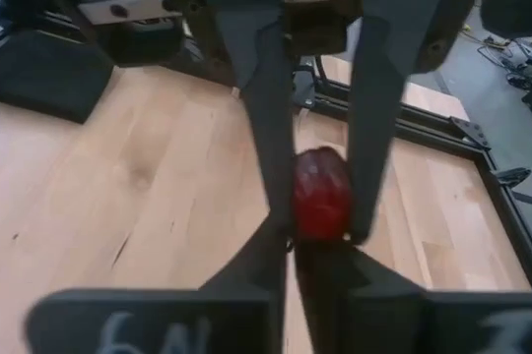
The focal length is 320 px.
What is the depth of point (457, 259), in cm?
39.0
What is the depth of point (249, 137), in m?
0.424
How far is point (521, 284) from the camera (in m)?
0.392
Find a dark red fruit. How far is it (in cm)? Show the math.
Pixel: (322, 196)
Opposite edges: (294, 193), (350, 193)
Apparent size = 350 - 294 = 56 px
True size ~ 1.6 cm
Distance = focal length * true size / apparent size = 320 * 1.6 / 56 = 9.1 cm
